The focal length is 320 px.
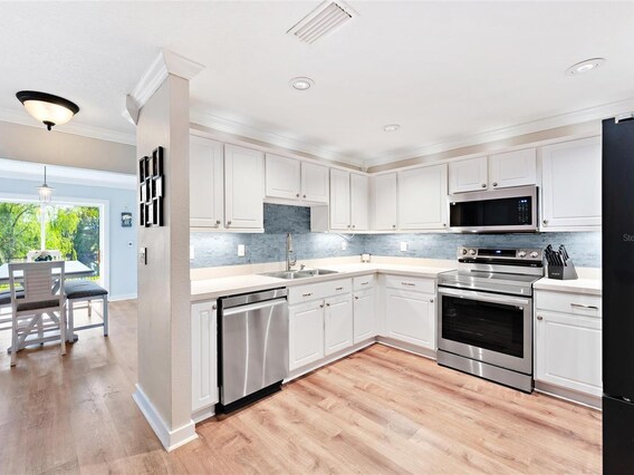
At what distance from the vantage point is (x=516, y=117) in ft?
9.93

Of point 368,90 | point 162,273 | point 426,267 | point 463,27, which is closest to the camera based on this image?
point 463,27

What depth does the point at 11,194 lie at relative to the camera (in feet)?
16.6

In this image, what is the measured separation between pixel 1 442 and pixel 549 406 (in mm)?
3855

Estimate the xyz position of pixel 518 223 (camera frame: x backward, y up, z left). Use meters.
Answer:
(-3.07, 0.13, -1.90)

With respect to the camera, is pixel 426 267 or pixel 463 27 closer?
pixel 463 27

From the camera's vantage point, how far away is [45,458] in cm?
183

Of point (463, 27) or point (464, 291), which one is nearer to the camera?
point (463, 27)

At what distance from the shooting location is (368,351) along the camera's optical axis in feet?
11.8

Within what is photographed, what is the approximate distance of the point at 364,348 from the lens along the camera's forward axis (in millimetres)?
3681

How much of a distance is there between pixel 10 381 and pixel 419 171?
15.1 ft

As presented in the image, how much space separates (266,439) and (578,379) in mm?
2386

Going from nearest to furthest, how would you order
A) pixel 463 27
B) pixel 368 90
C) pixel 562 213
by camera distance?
1. pixel 463 27
2. pixel 368 90
3. pixel 562 213

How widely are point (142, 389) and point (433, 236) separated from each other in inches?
133

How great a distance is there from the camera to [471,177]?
3.38m

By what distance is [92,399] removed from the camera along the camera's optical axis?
2.51m

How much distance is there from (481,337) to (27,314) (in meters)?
4.79

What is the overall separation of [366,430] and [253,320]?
110cm

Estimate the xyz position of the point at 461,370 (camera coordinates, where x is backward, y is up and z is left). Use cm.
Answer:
(-308, -128, -138)

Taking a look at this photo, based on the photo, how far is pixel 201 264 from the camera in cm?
287

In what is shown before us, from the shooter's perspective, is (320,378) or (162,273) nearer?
(162,273)

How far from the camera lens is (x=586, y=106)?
2779 millimetres

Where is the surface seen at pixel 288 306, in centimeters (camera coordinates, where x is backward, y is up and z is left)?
(-277, -60, 25)
